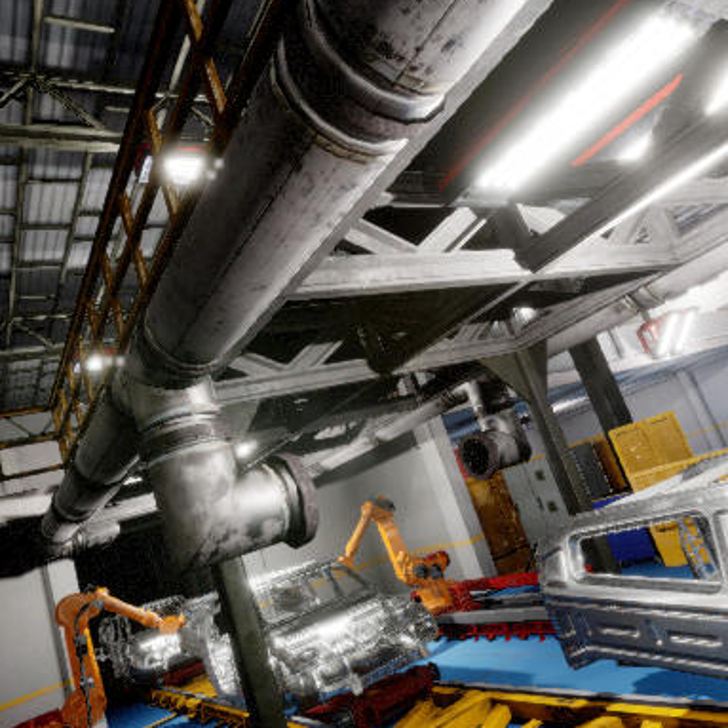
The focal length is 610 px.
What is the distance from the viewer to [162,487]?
3.39 metres

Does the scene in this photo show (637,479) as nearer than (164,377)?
No

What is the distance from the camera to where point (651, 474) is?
10.4m

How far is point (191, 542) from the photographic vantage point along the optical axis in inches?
129

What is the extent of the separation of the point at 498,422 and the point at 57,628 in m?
9.69

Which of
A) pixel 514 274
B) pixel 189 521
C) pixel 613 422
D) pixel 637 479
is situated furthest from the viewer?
pixel 613 422

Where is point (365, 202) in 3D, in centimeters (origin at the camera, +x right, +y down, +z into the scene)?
(0, -66, 249)

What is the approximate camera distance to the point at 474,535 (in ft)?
42.2

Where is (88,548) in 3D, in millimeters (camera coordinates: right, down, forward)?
(-5127, 3425, 11113)

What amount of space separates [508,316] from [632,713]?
401 cm

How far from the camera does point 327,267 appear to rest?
3.36 meters

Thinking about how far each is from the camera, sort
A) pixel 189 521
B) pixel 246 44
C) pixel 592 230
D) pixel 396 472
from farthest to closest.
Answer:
pixel 396 472 → pixel 246 44 → pixel 592 230 → pixel 189 521

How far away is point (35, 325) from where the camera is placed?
15070 mm

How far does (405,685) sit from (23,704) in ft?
28.3

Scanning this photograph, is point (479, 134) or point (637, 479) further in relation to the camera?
point (637, 479)

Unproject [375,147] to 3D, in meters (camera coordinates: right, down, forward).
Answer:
(0.03, -0.66, 1.86)

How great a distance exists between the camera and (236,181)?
2105mm

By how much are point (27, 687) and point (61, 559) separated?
2.30 meters

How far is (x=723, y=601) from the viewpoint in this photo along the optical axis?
263cm

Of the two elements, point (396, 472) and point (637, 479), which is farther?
point (396, 472)

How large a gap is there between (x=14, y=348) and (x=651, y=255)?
1583cm

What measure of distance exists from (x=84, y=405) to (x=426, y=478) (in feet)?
45.3

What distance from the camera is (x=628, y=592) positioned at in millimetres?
2993
